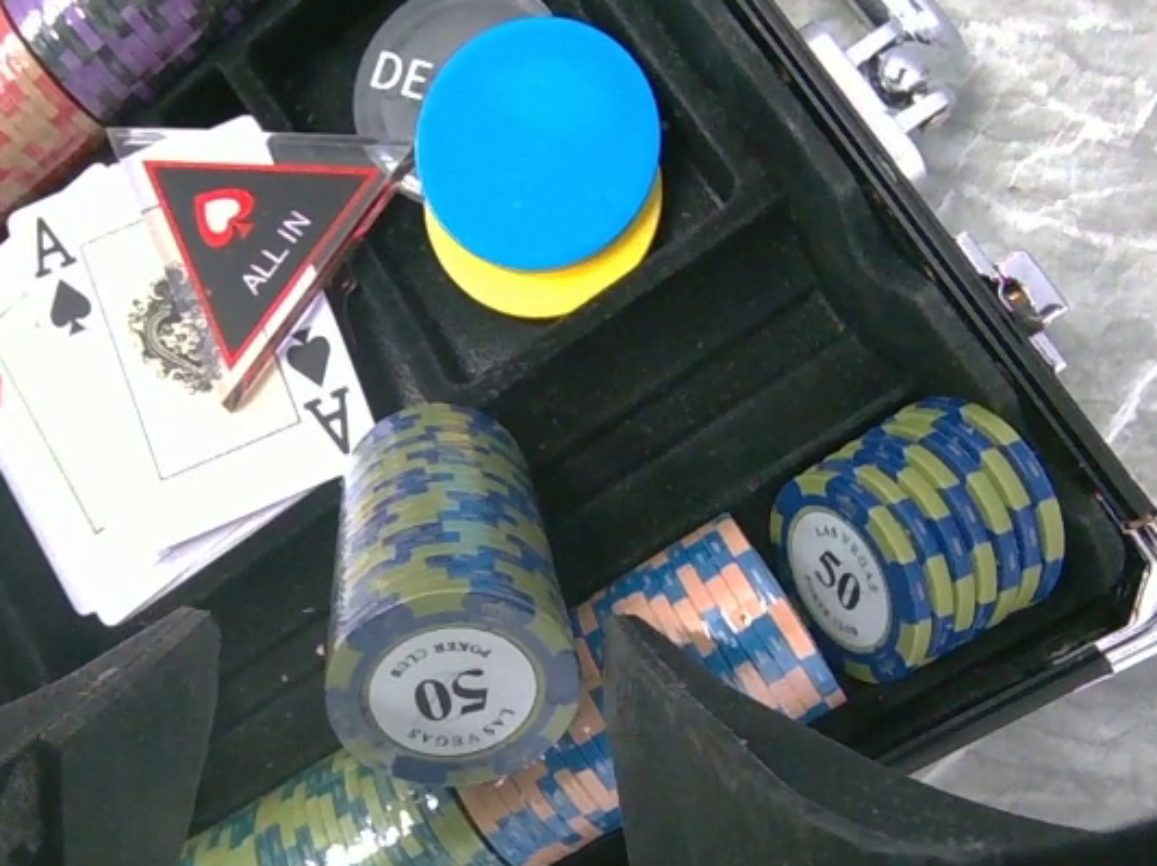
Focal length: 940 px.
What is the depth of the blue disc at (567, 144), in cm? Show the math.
Physical span: about 5.0 cm
Edges: (415, 144), (660, 144)
Apparent span = 660 - 415 = 245 px
Depth = focal length * physical span / apparent span = 940 * 5.0 / 245 = 19.2 cm
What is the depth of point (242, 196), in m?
0.208
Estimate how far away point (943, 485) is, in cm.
15.1
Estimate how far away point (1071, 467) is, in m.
0.150
